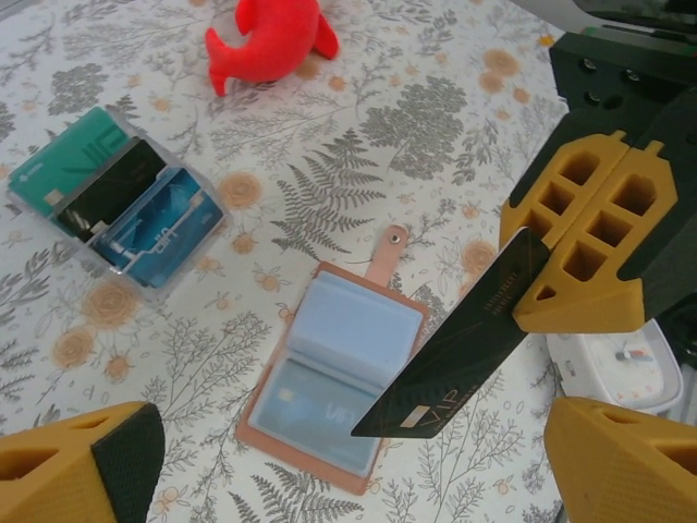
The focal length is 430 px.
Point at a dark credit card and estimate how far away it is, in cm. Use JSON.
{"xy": [463, 349], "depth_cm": 14.4}
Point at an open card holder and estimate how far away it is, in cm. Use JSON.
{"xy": [346, 325], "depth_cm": 35.0}
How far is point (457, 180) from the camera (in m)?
0.442
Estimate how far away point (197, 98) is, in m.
0.444
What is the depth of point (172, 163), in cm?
34.8
